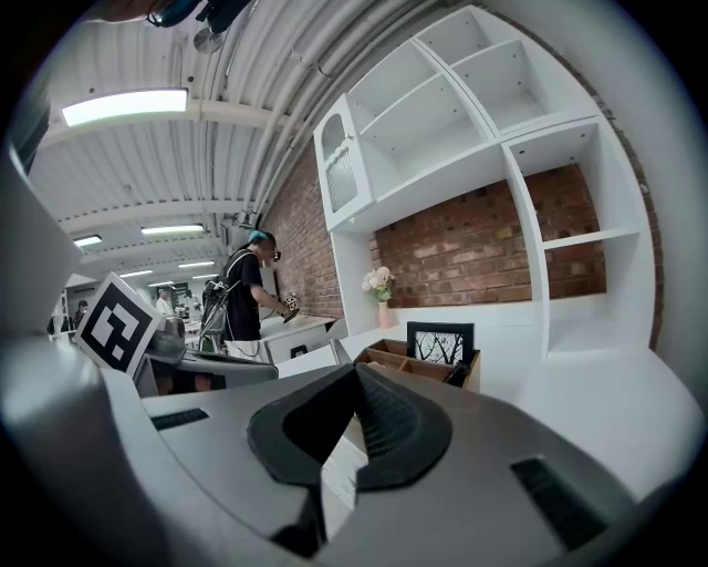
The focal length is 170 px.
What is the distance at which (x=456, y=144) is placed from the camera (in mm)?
496

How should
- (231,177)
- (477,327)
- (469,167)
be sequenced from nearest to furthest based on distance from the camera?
(469,167), (477,327), (231,177)

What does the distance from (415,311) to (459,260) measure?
0.302 metres

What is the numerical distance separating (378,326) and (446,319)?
13.93 inches

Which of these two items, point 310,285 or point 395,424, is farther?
point 310,285

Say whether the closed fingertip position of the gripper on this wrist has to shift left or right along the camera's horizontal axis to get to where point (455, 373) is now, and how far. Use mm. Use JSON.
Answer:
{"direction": "right", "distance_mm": 127}

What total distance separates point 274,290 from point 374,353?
257.8cm

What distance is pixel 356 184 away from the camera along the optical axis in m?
0.578

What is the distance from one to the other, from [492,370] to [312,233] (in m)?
1.589

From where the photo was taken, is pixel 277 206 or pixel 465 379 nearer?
pixel 465 379

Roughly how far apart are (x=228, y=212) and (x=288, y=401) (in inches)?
147.83

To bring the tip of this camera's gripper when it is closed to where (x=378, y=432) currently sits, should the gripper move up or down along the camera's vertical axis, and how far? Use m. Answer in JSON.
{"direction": "down", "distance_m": 0.032}

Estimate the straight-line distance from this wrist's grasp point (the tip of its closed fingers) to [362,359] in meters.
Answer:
0.213

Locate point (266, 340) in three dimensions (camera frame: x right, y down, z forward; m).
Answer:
(-0.630, 0.416, 1.062)

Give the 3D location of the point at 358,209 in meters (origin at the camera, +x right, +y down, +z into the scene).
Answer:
(0.013, -0.268, 0.596)

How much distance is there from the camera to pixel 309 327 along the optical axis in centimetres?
127.4

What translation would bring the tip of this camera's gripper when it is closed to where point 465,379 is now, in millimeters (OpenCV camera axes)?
(137, 62, 54)

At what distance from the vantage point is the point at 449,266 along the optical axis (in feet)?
2.217

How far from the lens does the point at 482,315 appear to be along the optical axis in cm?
53.1

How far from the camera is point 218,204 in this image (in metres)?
2.416

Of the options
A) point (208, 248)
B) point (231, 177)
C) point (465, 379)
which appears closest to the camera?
point (465, 379)

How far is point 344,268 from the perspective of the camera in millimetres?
788

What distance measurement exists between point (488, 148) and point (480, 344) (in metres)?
0.530

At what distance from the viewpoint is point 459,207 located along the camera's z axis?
602 mm

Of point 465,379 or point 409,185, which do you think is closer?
point 465,379

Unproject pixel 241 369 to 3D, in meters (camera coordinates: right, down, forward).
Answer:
(-0.108, 0.083, 0.130)

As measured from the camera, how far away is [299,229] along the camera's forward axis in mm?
1754
